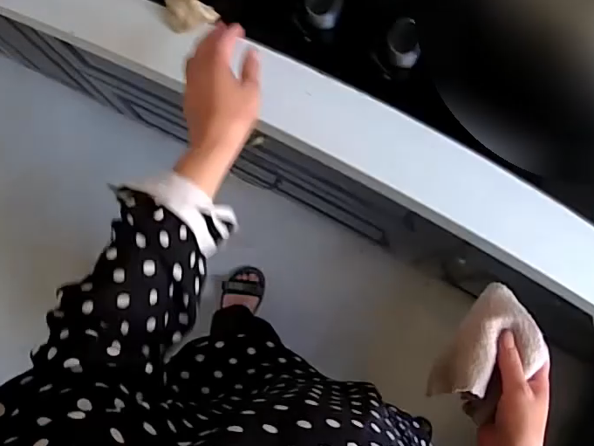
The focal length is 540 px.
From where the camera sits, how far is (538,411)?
0.404m

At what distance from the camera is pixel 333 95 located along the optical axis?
22.26 inches

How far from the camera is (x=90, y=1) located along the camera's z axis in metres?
0.610

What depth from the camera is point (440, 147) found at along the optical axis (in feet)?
1.856

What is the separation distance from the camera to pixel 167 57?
0.591 meters

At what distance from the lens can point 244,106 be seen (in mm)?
468
